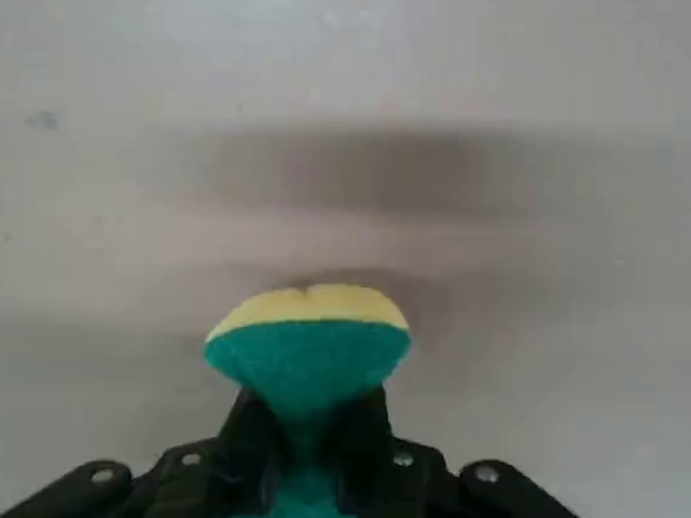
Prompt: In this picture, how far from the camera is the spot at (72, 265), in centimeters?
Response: 19.3 cm

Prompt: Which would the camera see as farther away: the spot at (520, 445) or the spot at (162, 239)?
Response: the spot at (520, 445)

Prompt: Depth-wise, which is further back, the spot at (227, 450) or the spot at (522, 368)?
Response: the spot at (522, 368)

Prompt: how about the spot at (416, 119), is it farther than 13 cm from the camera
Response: yes

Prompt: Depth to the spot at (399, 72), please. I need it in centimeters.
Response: 16.5 cm

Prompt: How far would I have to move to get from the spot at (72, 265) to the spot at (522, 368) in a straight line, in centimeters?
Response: 19.3 cm

